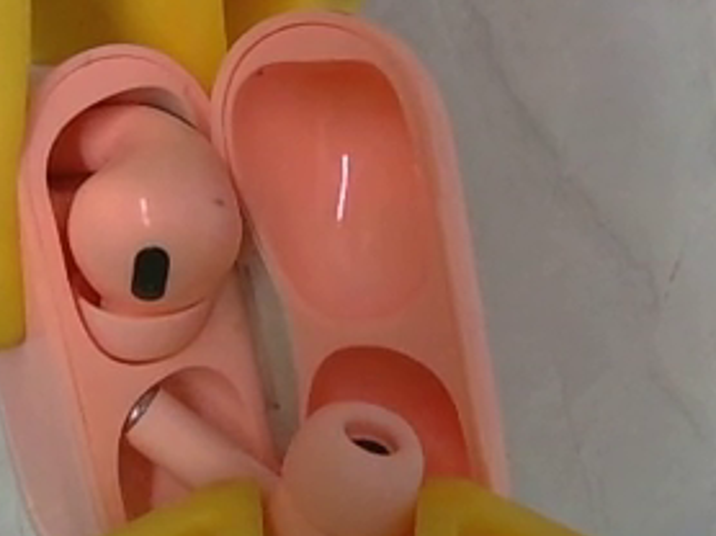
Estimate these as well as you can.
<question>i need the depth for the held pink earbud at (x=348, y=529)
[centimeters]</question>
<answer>8.5</answer>
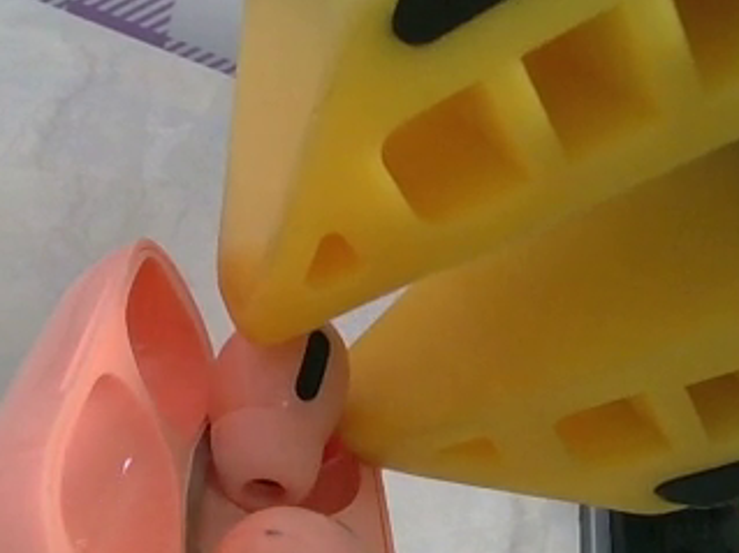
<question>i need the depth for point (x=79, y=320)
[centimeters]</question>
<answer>7.7</answer>
